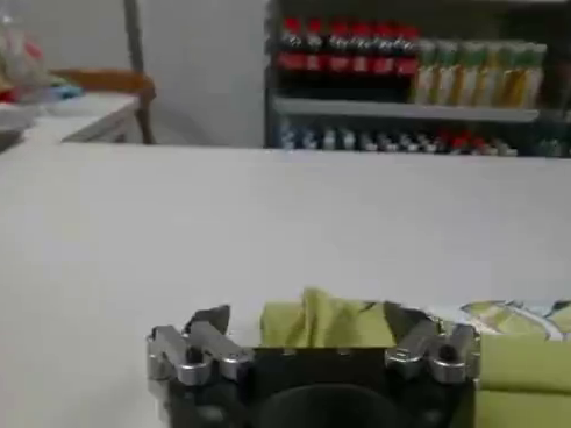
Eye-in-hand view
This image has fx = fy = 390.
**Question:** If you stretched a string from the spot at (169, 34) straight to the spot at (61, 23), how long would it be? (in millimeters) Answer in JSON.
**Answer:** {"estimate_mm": 484}

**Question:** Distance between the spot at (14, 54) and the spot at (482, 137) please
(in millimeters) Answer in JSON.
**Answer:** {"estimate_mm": 1436}

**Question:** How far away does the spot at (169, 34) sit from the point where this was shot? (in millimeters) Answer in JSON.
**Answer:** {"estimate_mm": 1721}

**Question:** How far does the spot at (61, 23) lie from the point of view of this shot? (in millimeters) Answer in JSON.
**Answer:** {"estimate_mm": 1711}

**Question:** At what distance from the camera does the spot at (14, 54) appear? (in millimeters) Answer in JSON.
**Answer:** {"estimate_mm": 698}

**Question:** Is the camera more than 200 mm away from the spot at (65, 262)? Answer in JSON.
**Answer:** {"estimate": true}

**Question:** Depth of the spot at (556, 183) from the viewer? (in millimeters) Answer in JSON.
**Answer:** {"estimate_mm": 526}

